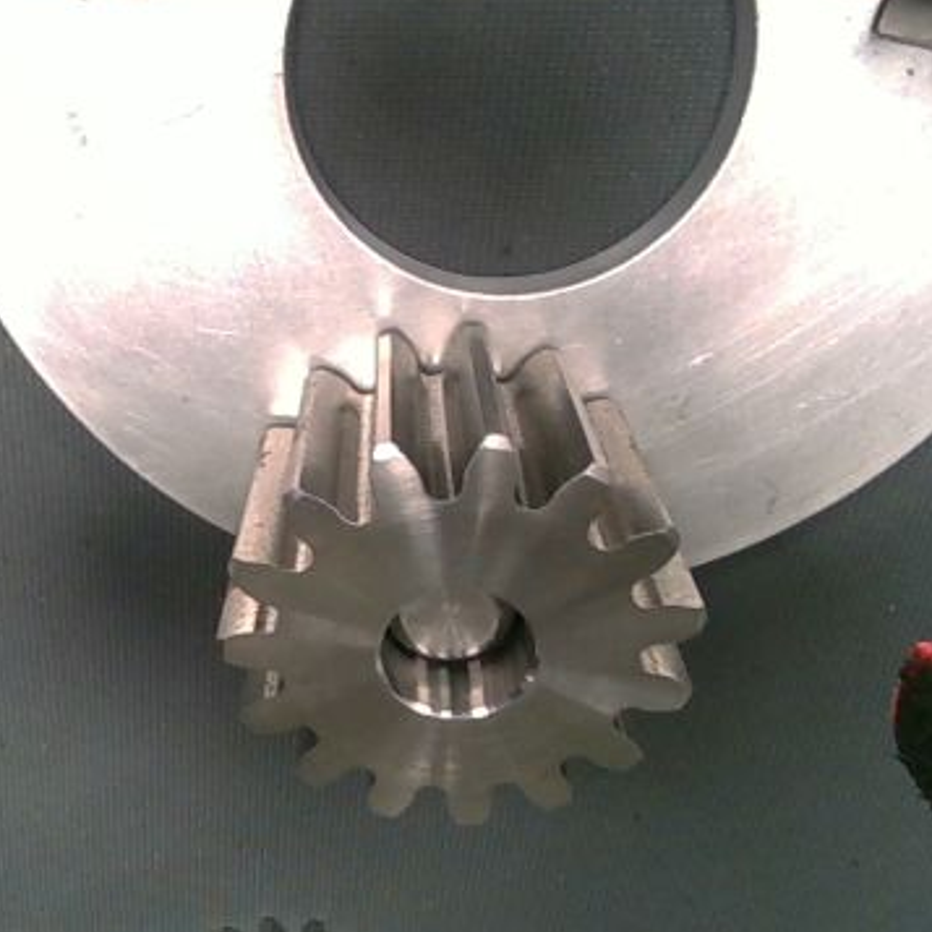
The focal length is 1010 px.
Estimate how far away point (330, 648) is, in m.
0.106
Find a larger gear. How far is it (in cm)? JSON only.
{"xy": [468, 578], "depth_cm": 10.2}
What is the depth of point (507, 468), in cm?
9.7
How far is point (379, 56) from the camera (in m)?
0.116
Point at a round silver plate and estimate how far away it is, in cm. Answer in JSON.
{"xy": [137, 275], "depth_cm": 12.3}
